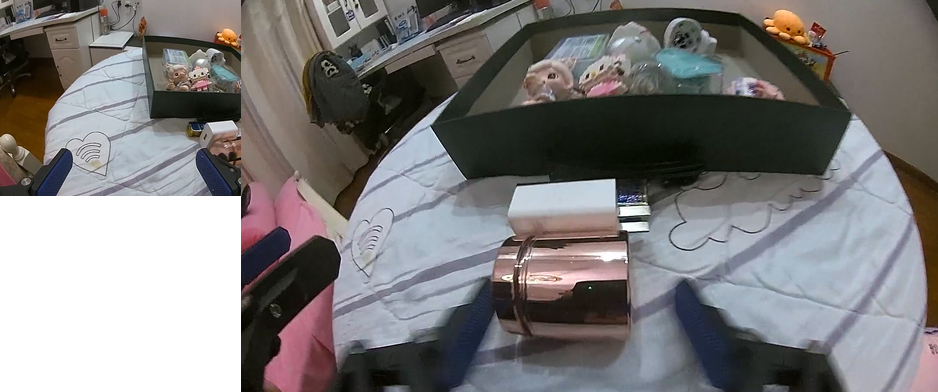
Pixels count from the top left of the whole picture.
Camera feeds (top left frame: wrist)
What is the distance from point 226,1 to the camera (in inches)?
34.52

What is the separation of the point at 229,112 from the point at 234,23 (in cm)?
138.1

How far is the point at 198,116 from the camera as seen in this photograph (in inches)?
8.60

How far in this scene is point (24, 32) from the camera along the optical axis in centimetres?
106.4

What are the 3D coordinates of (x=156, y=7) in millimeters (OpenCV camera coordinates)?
(309, -841, 1169)

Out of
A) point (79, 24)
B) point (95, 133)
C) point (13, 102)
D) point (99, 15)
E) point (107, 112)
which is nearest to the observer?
point (95, 133)

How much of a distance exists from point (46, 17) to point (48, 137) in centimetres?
138.5

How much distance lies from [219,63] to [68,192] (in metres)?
0.427

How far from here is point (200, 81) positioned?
10.08 inches

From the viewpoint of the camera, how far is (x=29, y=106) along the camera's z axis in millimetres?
1316

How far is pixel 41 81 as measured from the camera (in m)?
1.624

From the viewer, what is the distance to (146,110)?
0.793 ft

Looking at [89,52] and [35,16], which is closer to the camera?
[89,52]

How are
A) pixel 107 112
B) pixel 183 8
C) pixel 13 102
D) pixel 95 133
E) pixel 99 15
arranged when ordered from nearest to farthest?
pixel 95 133
pixel 107 112
pixel 183 8
pixel 99 15
pixel 13 102

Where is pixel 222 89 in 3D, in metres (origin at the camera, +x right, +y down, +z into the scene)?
(0.203, -0.021, 0.246)

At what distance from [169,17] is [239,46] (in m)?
0.716

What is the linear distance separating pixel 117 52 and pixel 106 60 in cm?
84.1

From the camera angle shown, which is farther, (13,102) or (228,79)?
(13,102)

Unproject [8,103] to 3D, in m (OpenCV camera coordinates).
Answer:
(-1.316, 0.036, 1.379)

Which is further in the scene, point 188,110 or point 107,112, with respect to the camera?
point 107,112

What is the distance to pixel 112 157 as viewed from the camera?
182 mm

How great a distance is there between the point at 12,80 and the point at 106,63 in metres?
1.729

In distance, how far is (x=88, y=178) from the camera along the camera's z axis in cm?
16.0
